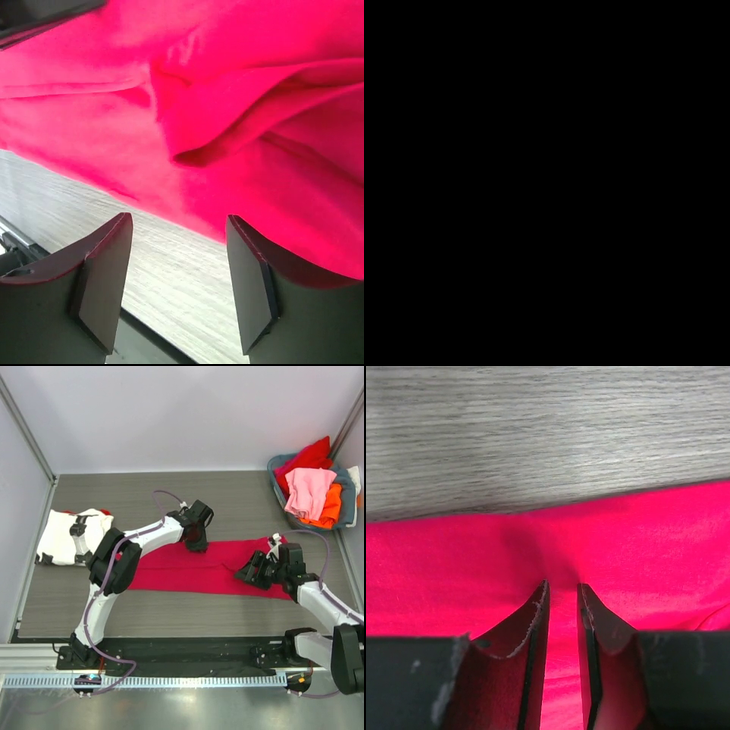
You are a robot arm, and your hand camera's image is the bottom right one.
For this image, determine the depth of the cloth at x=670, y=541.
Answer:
15.0 cm
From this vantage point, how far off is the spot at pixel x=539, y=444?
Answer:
12.0 cm
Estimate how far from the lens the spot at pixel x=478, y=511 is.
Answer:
12.7 cm
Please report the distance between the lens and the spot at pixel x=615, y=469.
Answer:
13.2 cm
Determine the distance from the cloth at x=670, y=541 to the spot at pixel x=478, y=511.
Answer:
9.6 cm
